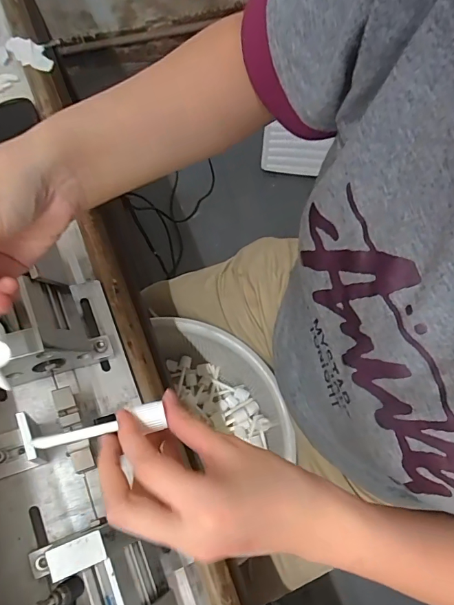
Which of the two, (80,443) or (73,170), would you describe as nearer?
(73,170)

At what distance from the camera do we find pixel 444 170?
0.658ft

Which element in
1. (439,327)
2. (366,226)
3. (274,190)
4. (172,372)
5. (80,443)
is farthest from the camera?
(274,190)

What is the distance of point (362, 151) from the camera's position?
237 millimetres

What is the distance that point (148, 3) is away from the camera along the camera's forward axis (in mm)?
1381

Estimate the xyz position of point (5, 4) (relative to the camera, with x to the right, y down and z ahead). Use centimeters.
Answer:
(-26.9, -34.7, 55.6)

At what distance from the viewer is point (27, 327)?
30.8 cm

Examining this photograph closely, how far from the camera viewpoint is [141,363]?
0.385 metres

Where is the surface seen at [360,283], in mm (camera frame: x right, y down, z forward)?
(80, -6, 247)

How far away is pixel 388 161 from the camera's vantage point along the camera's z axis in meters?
0.226

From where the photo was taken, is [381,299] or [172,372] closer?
[381,299]

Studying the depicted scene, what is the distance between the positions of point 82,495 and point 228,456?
0.597 feet

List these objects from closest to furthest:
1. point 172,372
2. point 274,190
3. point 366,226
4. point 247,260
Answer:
point 366,226, point 247,260, point 172,372, point 274,190

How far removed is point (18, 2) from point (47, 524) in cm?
62.0

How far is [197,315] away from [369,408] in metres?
0.373

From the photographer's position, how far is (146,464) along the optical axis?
0.648 feet

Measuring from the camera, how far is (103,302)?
403 millimetres

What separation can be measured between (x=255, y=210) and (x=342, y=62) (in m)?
1.103

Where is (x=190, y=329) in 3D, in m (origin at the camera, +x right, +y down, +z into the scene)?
(-0.053, 0.051, 0.582)

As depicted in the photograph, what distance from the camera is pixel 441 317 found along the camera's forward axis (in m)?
0.211

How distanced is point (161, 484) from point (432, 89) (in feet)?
0.744

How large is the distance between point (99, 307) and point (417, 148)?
0.301 m
